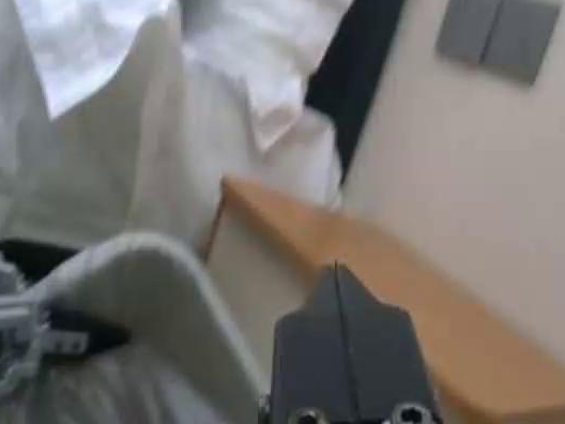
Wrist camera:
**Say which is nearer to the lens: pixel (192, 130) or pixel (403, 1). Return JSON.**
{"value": "pixel (192, 130)"}

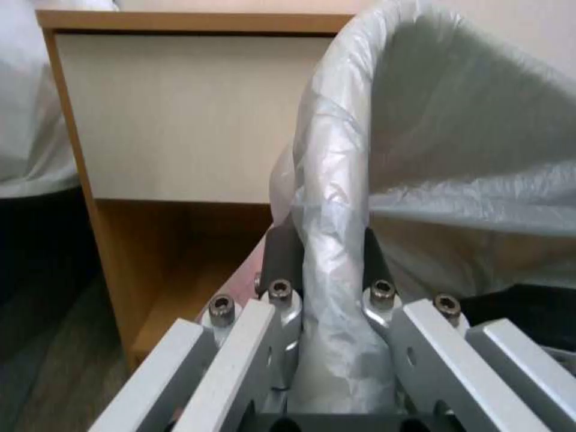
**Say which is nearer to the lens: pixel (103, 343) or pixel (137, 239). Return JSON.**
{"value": "pixel (137, 239)"}

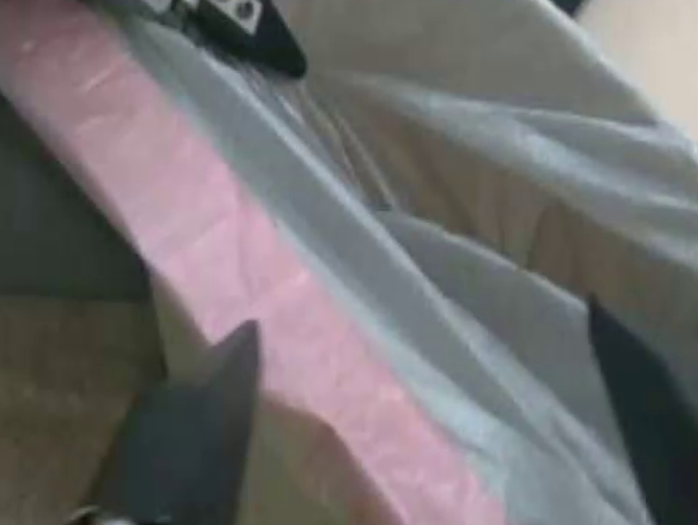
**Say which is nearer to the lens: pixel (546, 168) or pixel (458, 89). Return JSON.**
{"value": "pixel (546, 168)"}

